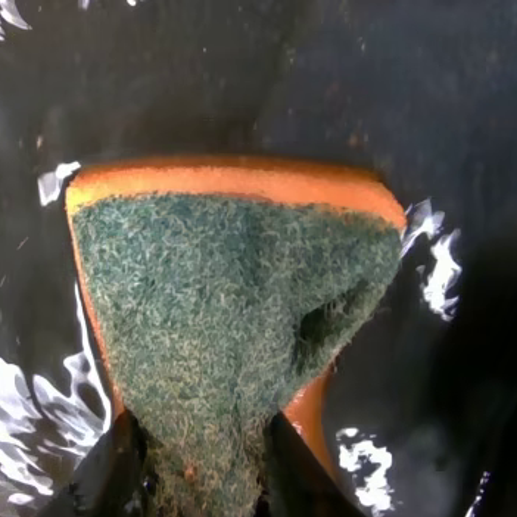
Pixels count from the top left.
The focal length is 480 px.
**Could you tell me how far to the left or right the sponge at (237, 248) is from the fingers? Give it in mm.**
Right by 6 mm

**in my own camera frame should I move up or down so I'm pointing straight at the sponge at (237, 248)**
Up

